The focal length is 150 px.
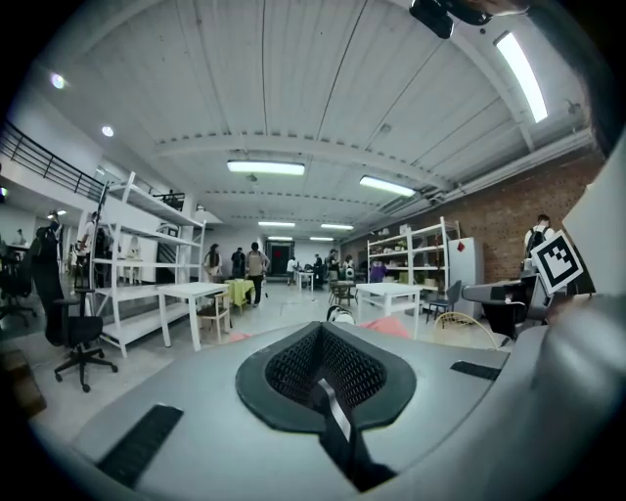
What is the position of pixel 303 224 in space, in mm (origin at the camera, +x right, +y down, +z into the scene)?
(-533, -990, 5754)

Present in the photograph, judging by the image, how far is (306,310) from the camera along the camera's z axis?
129.99 inches

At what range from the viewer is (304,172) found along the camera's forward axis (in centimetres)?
280.4

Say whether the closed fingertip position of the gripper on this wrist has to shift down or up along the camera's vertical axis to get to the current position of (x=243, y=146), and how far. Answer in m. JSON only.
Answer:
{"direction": "up", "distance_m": 1.537}

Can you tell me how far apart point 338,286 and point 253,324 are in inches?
79.91

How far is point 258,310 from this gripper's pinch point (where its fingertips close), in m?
3.50

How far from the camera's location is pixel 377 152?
2.11m

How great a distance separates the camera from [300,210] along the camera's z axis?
4.82 meters

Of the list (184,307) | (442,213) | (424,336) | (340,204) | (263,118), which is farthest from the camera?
(340,204)

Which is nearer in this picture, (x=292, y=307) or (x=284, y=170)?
(x=284, y=170)

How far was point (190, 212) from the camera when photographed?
280.4 centimetres

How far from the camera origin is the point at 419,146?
1817mm

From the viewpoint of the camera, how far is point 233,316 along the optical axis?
258.2 cm

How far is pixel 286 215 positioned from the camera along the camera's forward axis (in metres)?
5.26

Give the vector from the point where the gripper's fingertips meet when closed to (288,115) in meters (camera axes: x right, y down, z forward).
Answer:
(-0.382, -1.770, 1.389)

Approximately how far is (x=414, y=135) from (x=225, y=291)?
3655 mm

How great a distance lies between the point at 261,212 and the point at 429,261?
17.605 ft

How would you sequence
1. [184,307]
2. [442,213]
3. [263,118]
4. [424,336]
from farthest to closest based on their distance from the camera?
[442,213] > [184,307] > [424,336] > [263,118]

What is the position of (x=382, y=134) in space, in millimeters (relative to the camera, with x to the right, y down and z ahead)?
(956, -1682, 1736)

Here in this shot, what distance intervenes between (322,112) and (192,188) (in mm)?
3388

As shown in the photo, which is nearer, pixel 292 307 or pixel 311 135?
pixel 311 135

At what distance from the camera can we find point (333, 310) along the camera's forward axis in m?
2.26

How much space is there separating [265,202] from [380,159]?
3223mm

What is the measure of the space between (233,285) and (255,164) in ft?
7.44

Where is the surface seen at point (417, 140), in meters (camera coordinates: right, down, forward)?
(1.530, -1.679, 1.706)

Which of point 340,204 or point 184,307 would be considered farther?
point 340,204

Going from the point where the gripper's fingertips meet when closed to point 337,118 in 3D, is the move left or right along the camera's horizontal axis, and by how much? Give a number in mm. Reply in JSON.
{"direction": "right", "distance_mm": 261}
